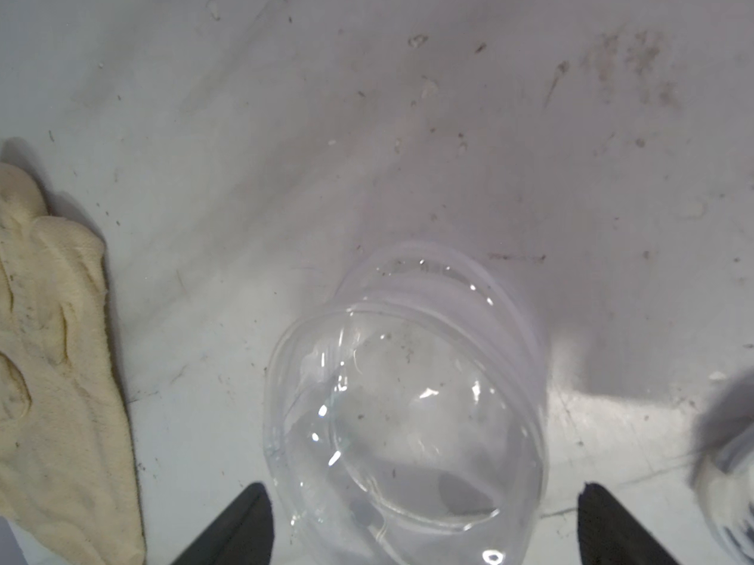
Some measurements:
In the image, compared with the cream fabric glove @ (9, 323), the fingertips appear lower.
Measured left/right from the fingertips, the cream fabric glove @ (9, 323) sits 20cm to the left.
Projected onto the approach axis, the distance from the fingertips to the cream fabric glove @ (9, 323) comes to 10cm.
